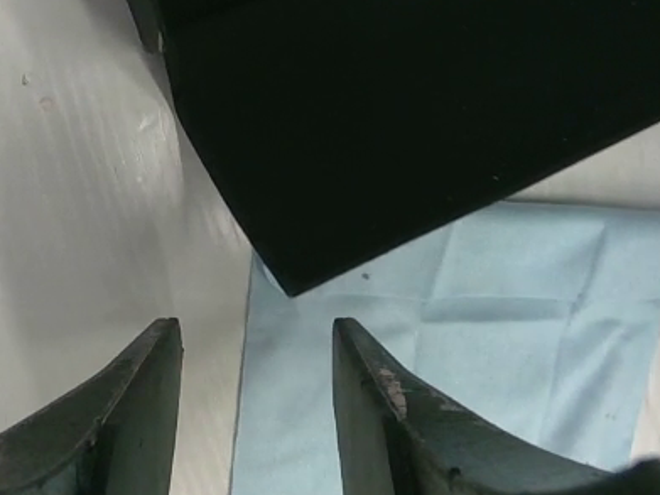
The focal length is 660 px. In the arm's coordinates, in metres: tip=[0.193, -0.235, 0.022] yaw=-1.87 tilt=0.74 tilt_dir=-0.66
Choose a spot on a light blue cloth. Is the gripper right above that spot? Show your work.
Light blue cloth: at (525, 308)
Spot straight below the gripper: (237, 316)
Gap right in the picture ≈ 0.086 m
Gap up in the picture ≈ -0.006 m
Picture right, in the arm's axes = (cos(yaw), sin(yaw)) = (cos(-1.87), sin(-1.87)) = (-0.295, -0.956)
Picture up, in the arm's axes = (-sin(yaw), cos(yaw)) = (0.956, -0.295)
Move = gap right * picture right + gap up * picture up = 0.086 * (-0.295, -0.956) + (-0.006) * (0.956, -0.295) = (-0.031, -0.080) m
Goal = tip + move = (0.193, -0.235) + (-0.031, -0.080) = (0.162, -0.315) m
Distance to move = sqrt((-0.031)^2 + (-0.080)^2) = 0.086 m
Lined up (within 0.02 m)? 0.086 >= 0.02, so no
